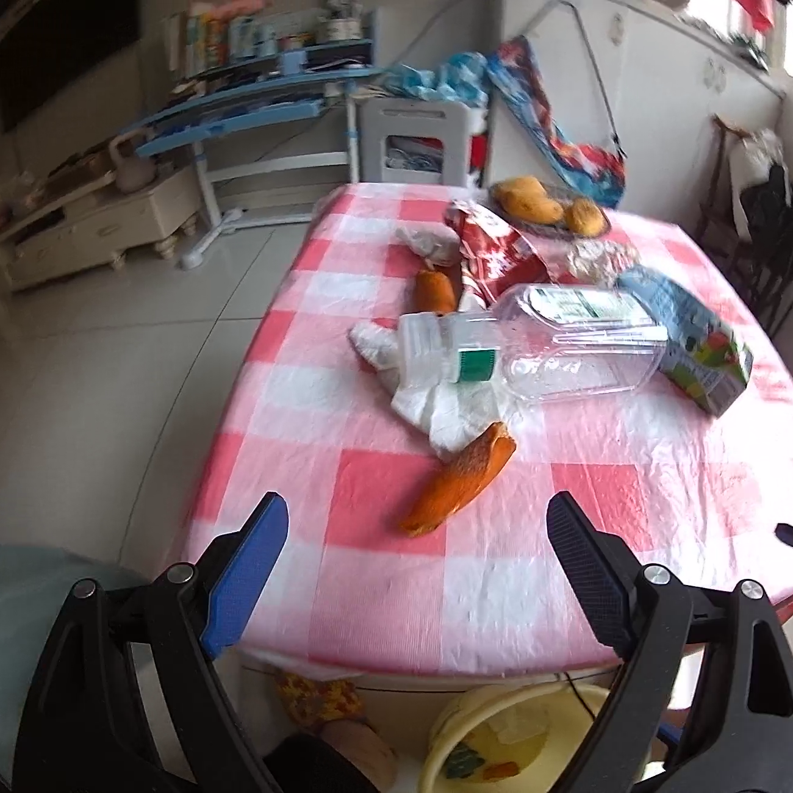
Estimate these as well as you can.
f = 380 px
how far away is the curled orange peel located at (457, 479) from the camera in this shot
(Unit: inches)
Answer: roughly 6.6 inches
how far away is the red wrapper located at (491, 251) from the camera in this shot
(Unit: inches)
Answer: roughly 11.4 inches
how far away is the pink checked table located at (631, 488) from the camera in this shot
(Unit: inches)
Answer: roughly 7.2 inches
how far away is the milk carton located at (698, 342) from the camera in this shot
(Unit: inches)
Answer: roughly 7.9 inches
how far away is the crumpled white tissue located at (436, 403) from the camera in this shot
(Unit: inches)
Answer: roughly 7.9 inches
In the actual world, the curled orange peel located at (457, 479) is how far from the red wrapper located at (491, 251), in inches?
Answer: roughly 8.0 inches
